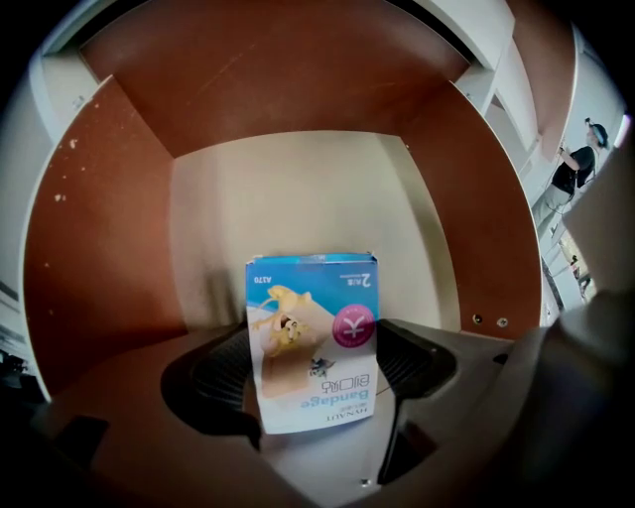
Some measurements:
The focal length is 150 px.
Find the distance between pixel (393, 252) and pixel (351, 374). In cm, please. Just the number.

9.9

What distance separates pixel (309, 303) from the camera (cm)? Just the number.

8.4

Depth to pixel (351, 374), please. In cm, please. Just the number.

8.1

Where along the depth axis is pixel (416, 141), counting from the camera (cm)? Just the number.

13.0

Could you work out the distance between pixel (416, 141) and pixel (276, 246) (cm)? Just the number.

19.3

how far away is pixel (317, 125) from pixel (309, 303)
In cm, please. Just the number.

16.6

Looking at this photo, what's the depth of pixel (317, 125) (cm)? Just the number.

12.7

